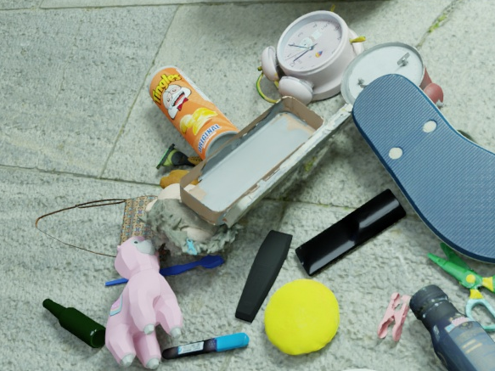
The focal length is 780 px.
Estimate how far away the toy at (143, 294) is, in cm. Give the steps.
Edge pixels: (142, 236), (122, 365)
True size across the view ≈ 16.7 cm
Size in pixels = sqrt((142 - 122)^2 + (365 - 236)^2) = 131 px
Depth = focal length * true size / size in pixels = 780 * 16.7 / 131 = 99.4 cm
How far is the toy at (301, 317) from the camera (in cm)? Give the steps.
Edge pixels: (300, 278), (300, 355)
True size across the view ≈ 9.0 cm
Size in pixels = 355 - 278 = 77 px
Depth = focal length * true size / size in pixels = 780 * 9.0 / 77 = 91.2 cm
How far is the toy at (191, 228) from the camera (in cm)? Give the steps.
Edge pixels: (149, 202), (223, 251)
True size across the view ≈ 11.6 cm
Size in pixels = sqrt((223 - 149)^2 + (251 - 202)^2) = 89 px
Depth = focal length * true size / size in pixels = 780 * 11.6 / 89 = 101.7 cm
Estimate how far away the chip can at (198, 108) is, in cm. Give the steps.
Edge pixels: (155, 72), (220, 145)
True size across the view ≈ 13.8 cm
Size in pixels = sqrt((220 - 155)^2 + (145 - 72)^2) = 98 px
Depth = focal length * true size / size in pixels = 780 * 13.8 / 98 = 109.8 cm
